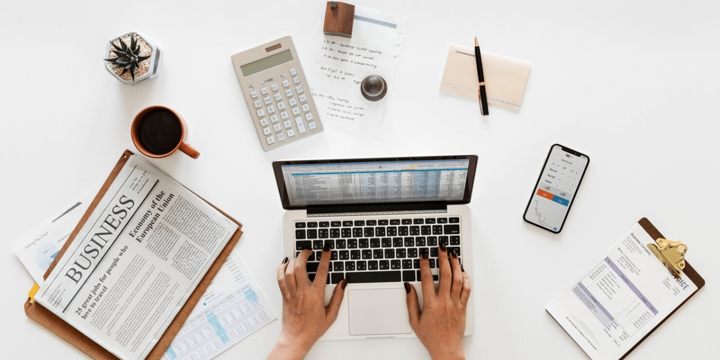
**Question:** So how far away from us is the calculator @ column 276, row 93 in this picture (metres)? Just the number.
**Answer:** 0.793

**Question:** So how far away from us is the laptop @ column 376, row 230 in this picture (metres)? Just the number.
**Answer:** 0.785

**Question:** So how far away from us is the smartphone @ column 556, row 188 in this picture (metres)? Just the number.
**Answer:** 0.808

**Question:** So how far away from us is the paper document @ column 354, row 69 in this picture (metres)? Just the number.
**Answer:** 0.804

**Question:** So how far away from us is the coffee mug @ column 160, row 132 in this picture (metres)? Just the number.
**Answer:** 0.779

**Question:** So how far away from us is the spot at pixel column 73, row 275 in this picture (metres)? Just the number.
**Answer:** 0.796

